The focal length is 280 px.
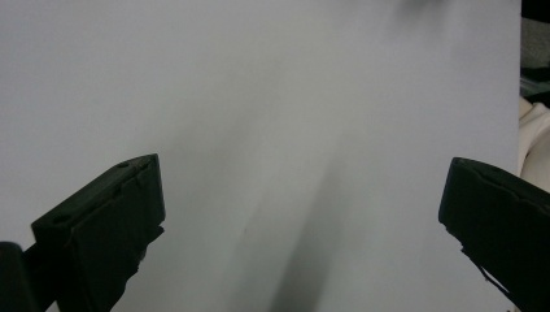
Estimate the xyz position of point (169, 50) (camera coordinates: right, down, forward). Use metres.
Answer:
(-0.074, -0.075, 0.197)

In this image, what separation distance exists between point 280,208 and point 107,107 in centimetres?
12.3

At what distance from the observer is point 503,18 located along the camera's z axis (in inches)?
10.29

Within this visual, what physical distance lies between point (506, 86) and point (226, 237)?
0.799ft

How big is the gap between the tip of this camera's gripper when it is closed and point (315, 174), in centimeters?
5.8

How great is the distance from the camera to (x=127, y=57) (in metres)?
0.191

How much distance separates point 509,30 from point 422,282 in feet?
0.816

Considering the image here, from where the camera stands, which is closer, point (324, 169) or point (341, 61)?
point (324, 169)

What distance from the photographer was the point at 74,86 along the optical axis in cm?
17.6

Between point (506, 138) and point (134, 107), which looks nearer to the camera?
point (134, 107)

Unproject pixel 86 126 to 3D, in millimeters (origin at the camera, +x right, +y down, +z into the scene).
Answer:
(-112, -18, 166)

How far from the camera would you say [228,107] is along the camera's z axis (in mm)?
183

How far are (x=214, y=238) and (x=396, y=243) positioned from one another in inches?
3.96

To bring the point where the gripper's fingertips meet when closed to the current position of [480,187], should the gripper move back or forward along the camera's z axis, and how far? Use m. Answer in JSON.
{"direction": "back", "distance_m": 0.039}

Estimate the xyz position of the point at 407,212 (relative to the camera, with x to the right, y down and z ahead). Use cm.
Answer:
(7.9, 3.3, 16.7)

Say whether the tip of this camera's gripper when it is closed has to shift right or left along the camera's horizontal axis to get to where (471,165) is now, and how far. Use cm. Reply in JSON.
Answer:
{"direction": "right", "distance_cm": 4.5}

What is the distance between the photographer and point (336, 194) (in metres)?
0.166

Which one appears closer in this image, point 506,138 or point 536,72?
point 506,138

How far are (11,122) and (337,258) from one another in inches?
7.90

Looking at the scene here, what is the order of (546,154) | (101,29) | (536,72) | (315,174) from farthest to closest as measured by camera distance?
(536,72)
(546,154)
(101,29)
(315,174)

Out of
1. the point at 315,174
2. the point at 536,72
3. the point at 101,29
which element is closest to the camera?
the point at 315,174

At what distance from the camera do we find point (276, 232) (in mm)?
152

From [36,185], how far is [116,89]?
70 millimetres

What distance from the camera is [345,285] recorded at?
14.5cm

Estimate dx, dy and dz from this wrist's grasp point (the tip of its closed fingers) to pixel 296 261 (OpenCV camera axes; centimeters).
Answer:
(0.2, 4.8, 3.4)

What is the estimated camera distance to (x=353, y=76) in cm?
20.7

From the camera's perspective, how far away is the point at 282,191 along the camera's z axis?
0.534ft
